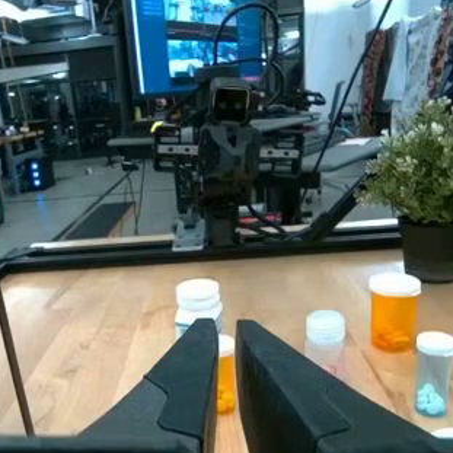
Where should a text box go to avoid covering the white bottle at (325, 344), right or left?
Left
Numbering them 1 and 2 from the left in this photo, which gets number 1, the orange bottle at (394, 286) or the white bottle at (325, 344)?
The white bottle
